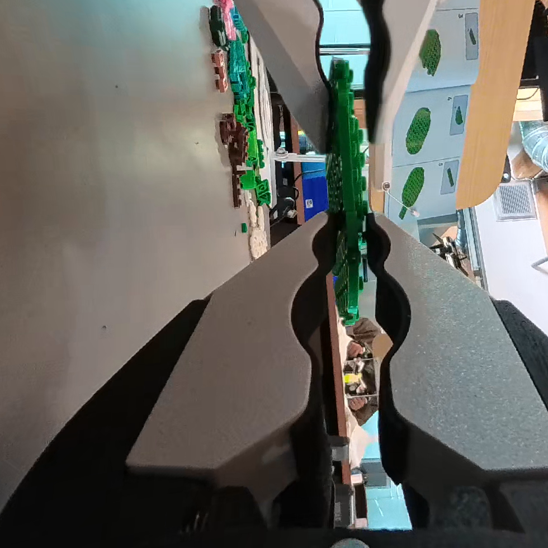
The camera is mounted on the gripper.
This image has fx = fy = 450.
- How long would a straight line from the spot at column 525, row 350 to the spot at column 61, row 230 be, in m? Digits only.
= 0.098
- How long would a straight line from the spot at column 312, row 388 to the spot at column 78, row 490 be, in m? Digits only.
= 0.035
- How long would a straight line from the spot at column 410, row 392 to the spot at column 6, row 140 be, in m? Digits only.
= 0.084
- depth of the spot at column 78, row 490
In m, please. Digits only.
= 0.069
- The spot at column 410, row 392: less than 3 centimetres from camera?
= no
